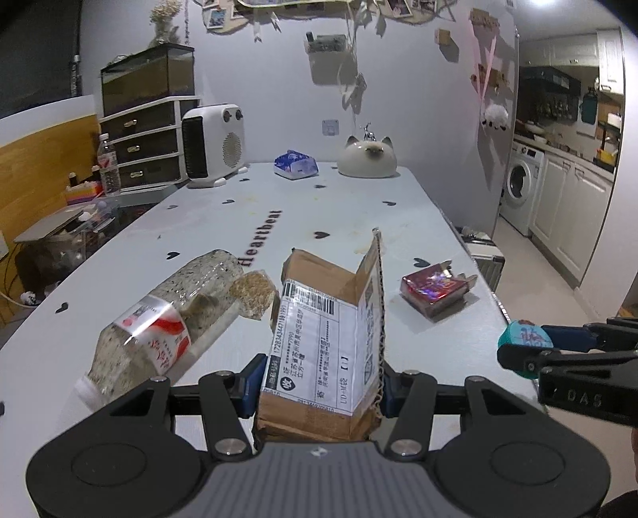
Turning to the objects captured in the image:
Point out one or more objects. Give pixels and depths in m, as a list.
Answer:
- torn brown cardboard box (331, 339): 0.145 m

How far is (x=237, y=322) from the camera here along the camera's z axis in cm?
32.2

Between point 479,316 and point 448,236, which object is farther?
point 448,236

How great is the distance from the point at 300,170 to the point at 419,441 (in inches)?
32.26

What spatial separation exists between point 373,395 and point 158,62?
3.468 feet

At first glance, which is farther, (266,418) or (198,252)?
(198,252)

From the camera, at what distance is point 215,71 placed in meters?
0.805

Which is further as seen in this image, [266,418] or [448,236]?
[448,236]

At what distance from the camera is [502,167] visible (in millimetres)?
895

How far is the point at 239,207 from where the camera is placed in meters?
0.622

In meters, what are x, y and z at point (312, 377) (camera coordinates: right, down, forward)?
(-0.002, 0.038, 0.127)

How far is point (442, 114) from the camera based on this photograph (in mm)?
828

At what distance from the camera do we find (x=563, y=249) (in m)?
1.706

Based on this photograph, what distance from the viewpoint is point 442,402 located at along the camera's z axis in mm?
94

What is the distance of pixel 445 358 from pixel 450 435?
0.090m

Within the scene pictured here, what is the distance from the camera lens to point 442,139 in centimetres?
88.1

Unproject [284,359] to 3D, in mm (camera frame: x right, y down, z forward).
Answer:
(-15, 30, 128)

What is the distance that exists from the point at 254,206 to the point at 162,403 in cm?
60.0
